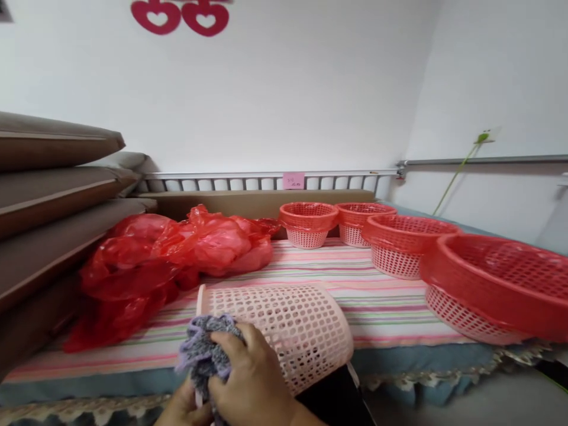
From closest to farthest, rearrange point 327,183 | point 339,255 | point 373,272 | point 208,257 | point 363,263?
point 208,257 < point 373,272 < point 363,263 < point 339,255 < point 327,183

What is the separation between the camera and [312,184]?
1.28m

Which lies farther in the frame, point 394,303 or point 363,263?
point 363,263

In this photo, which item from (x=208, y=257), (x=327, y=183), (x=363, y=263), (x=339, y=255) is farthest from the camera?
(x=327, y=183)

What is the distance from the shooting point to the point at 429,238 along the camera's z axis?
62.1 cm

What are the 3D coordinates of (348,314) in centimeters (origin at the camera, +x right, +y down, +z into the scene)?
(19.1, 39.5, 55.6)

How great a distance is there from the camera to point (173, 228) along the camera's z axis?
585mm

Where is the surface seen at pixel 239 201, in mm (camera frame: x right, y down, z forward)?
(-307, -103, 1274)

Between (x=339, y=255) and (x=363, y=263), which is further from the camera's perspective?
(x=339, y=255)

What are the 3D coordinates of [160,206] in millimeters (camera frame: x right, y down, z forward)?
(-954, -64, 1410)

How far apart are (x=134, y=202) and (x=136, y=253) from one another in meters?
0.46

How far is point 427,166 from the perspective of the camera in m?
1.31

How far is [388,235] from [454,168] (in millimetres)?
1109

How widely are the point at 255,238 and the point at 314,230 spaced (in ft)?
0.91

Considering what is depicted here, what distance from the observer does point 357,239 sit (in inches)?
40.07

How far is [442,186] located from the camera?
1.34m

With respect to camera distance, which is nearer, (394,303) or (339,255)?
(394,303)

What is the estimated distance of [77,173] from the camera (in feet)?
2.10

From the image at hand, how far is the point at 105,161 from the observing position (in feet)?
3.11

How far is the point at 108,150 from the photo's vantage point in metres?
0.69

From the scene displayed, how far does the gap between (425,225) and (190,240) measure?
0.93m

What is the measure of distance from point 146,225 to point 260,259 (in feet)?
1.48

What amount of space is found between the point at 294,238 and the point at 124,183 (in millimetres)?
833
